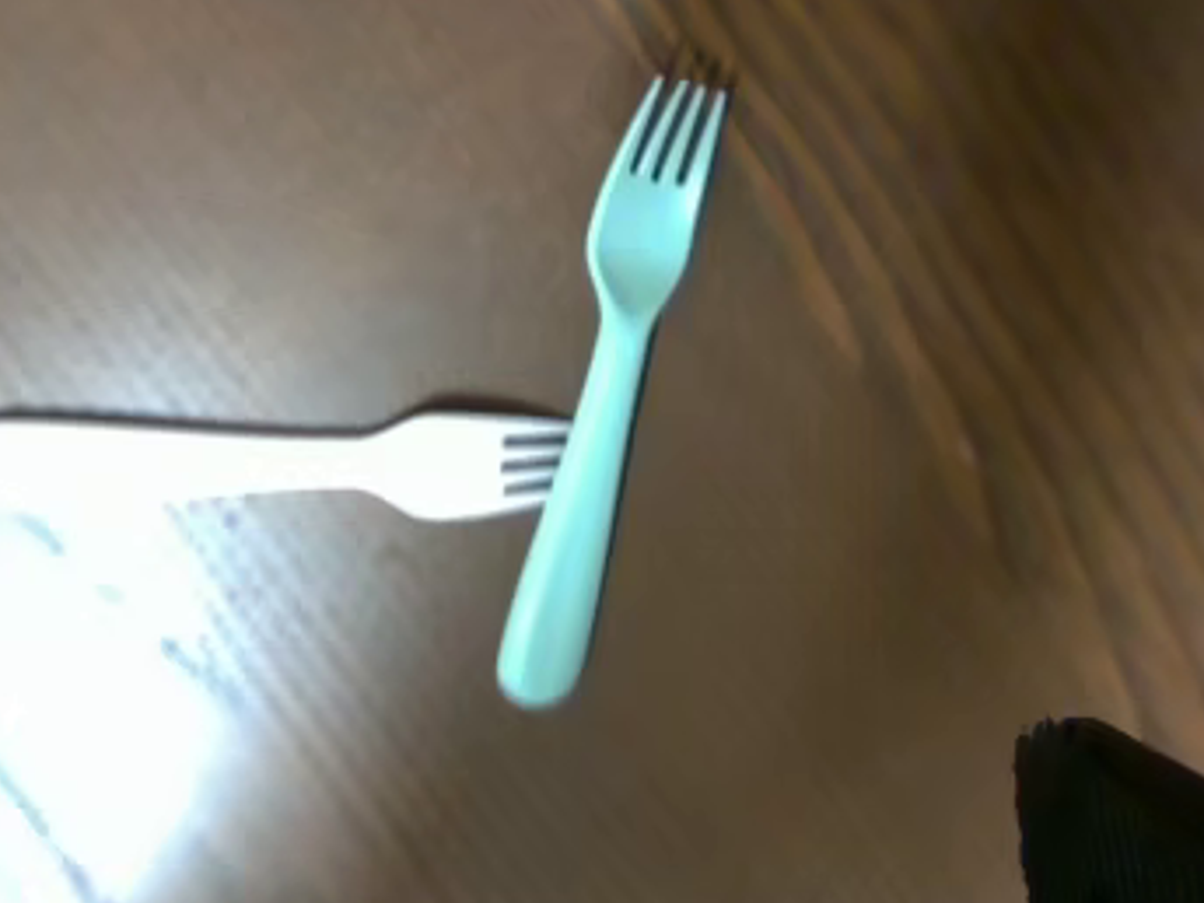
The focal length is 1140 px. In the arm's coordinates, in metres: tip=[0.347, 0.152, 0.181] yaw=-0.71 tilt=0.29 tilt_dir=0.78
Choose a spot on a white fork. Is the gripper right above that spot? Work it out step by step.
White fork: at (449, 463)
Spot straight below the gripper: (454, 385)
Error right in the image ≈ 0.000 m
Error up in the image ≈ -0.020 m
Image right, in the arm's axes = (cos(yaw), sin(yaw)) = (cos(-0.71), sin(-0.71)) = (0.758, -0.652)
Image up, in the arm's axes = (-sin(yaw), cos(yaw)) = (0.652, 0.758)
Move = error right * image right + error up * image up = 0.000 * (0.758, -0.652) + (-0.020) * (0.652, 0.758) = (-0.013, -0.015) m
Goal = tip + move = (0.347, 0.152) + (-0.013, -0.015) = (0.334, 0.137) m
Distance to move = sqrt((-0.013)^2 + (-0.015)^2) = 0.01985 m
Lined up (within 0.02 m)? 0.01985 < 0.02, so yes
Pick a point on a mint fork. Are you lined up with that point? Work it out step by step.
Mint fork: at (666, 152)
Spot straight below the gripper: (454, 385)
Error right in the image ≈ 0.050 m
Error up in the image ≈ 0.058 m
Image right, in the arm's axes = (cos(yaw), sin(yaw)) = (cos(-0.71), sin(-0.71)) = (0.758, -0.652)
Image up, in the arm's axes = (-sin(yaw), cos(yaw)) = (0.652, 0.758)
Move = error right * image right + error up * image up = 0.050 * (0.758, -0.652) + 0.058 * (0.652, 0.758) = (0.076, 0.011) m
Goal = tip + move = (0.347, 0.152) + (0.076, 0.011) = (0.423, 0.163) m
Distance to move = sqrt(0.076^2 + 0.011^2) = 0.077 m
Lined up (within 0.02 m)? 0.077 >= 0.02, so no
